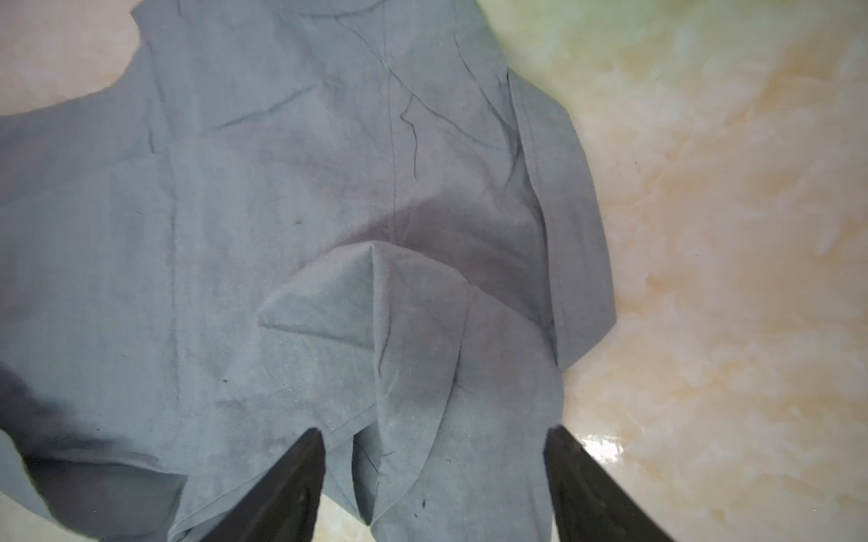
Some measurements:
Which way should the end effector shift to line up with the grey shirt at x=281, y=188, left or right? Left.
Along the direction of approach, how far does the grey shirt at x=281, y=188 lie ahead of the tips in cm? 18.5 cm.
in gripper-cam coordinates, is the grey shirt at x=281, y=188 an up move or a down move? Up.
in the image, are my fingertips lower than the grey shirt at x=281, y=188 Yes.
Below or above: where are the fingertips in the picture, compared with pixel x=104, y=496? Above.
